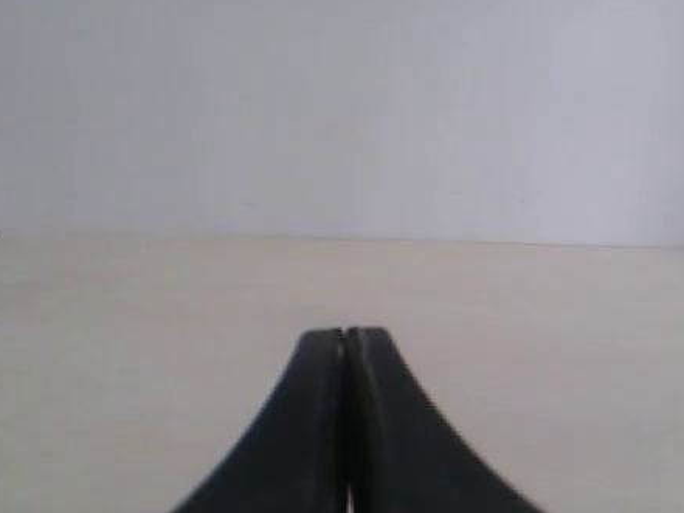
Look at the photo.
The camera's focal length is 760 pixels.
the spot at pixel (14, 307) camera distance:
23 in.
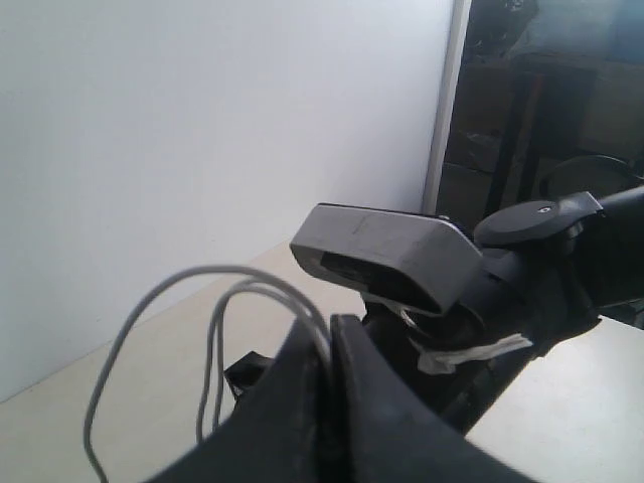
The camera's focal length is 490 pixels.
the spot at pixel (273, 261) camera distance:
37 in.
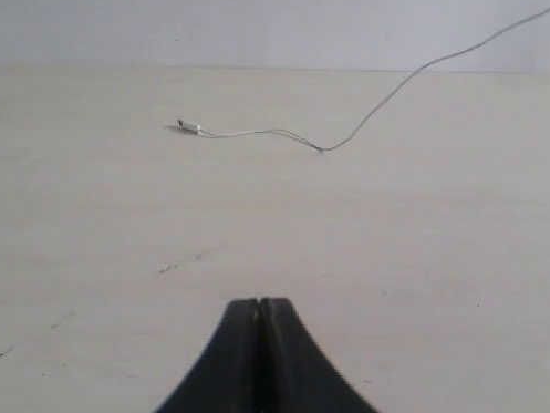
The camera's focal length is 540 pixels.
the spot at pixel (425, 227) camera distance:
17 in.
